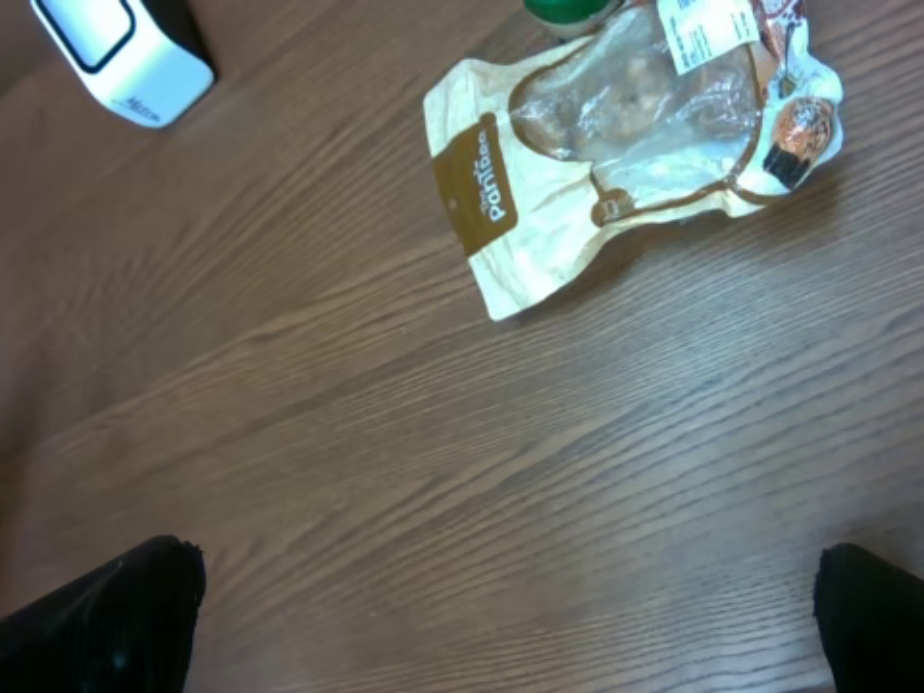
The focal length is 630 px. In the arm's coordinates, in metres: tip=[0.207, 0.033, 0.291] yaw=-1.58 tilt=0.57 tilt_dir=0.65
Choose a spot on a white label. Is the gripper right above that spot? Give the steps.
White label: at (697, 29)
Going straight down, the gripper lands at: (709, 408)
Gap right in the picture ≈ 0.002 m
Gap up in the picture ≈ 0.191 m
Picture right, in the arm's axes = (cos(yaw), sin(yaw)) = (cos(-1.58), sin(-1.58)) = (-0.009, -1.000)
Picture up, in the arm's axes = (-sin(yaw), cos(yaw)) = (1.000, -0.009)
Move = gap right · picture right + gap up · picture up = 0.002 · (-0.009, -1.000) + 0.191 · (1.000, -0.009) = (0.191, -0.004) m
New position = tip + move = (0.207, 0.033) + (0.191, -0.004) = (0.398, 0.029) m
Length of the move = √(0.191² + (-0.004)²) = 0.191 m
Lined up (within 0.02 m)? 0.191 ≥ 0.02, so no
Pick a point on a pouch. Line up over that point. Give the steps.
Pouch: at (622, 156)
Going straight down, the gripper lands at: (709, 408)
Gap right in the picture ≈ -0.036 m
Gap up in the picture ≈ 0.135 m
Picture right, in the arm's axes = (cos(yaw), sin(yaw)) = (cos(-1.58), sin(-1.58)) = (-0.009, -1.000)
Picture up, in the arm's axes = (-sin(yaw), cos(yaw)) = (1.000, -0.009)
Move = gap right · picture right + gap up · picture up = -0.036 · (-0.009, -1.000) + 0.135 · (1.000, -0.009) = (0.135, 0.035) m
New position = tip + move = (0.207, 0.033) + (0.135, 0.035) = (0.342, 0.068) m
Length of the move = √(0.135² + 0.035²) = 0.139 m
Lined up to begin with (within 0.02 m)? 0.139 ≥ 0.02, so no
